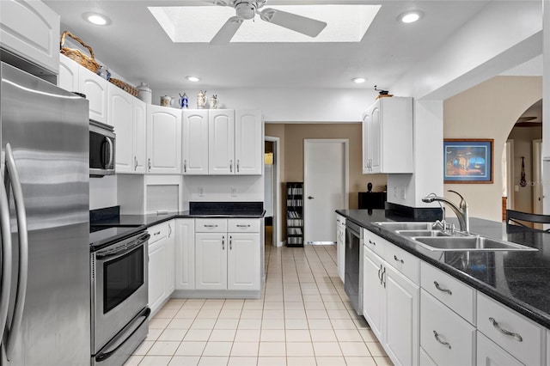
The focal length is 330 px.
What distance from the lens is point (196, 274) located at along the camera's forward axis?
11.7 feet

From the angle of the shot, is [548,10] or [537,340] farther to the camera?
[548,10]

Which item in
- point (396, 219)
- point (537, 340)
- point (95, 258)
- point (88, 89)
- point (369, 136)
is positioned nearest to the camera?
point (537, 340)

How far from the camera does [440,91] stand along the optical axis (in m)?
3.00

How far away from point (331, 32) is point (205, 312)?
2.83 meters

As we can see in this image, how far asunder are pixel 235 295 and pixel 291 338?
110 cm

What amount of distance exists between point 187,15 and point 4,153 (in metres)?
2.12

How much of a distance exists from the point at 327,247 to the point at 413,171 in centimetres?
338

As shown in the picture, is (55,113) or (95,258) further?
(95,258)

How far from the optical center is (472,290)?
1.28m

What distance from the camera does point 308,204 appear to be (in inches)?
260

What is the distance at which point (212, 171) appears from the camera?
397 centimetres

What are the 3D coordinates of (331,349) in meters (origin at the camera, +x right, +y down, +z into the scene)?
(0.42, 1.25, 2.48)

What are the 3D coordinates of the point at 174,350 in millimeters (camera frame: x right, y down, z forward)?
(-750, 1247, 2455)

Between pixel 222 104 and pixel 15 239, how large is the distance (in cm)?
331

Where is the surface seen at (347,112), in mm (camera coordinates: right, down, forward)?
(951, -917, 4332)

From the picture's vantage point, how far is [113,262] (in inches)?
85.3

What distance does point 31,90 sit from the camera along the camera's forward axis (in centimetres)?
133

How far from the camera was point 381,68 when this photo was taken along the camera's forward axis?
350 cm

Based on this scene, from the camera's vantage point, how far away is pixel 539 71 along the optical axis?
3.83m

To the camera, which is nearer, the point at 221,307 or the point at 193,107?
the point at 221,307

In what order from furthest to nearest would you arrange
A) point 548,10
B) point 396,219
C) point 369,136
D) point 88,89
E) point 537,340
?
point 369,136, point 396,219, point 88,89, point 548,10, point 537,340

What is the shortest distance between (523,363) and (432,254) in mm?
675
